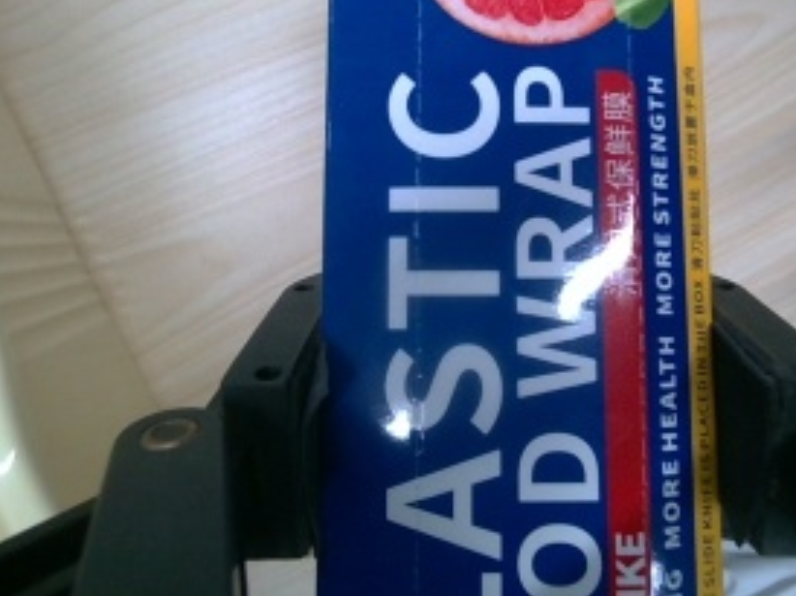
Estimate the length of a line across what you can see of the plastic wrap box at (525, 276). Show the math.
Real span ≈ 5.3 cm
Edges: (323, 276), (710, 276)
Span in pixels = 710 − 323 = 387 px
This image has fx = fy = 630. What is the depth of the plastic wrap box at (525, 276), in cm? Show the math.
Distance from the camera = focal length × real span / span in pixels = 630 × 5.3 / 387 = 8.6 cm
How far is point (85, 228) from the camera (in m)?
0.287
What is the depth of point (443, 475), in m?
0.082
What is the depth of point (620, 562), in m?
0.081
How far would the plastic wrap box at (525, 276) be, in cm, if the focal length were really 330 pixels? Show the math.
Distance from the camera = focal length × real span / span in pixels = 330 × 5.3 / 387 = 4.5 cm
